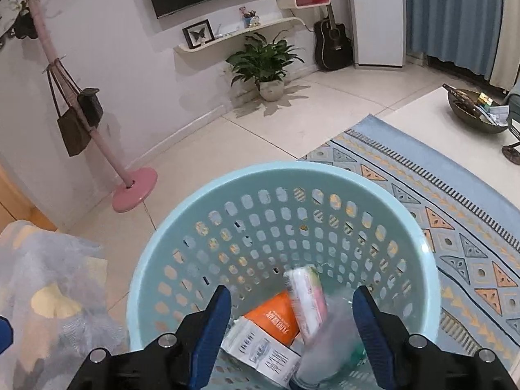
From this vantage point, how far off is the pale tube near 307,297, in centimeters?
Around 32.6 cm.

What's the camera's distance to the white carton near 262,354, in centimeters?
Around 30.0 cm.

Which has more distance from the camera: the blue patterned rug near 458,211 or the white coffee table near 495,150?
The white coffee table.

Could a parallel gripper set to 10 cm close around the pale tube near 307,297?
Yes.

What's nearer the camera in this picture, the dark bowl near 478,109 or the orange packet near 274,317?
The orange packet.

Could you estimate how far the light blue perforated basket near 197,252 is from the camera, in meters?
Around 0.269 m.

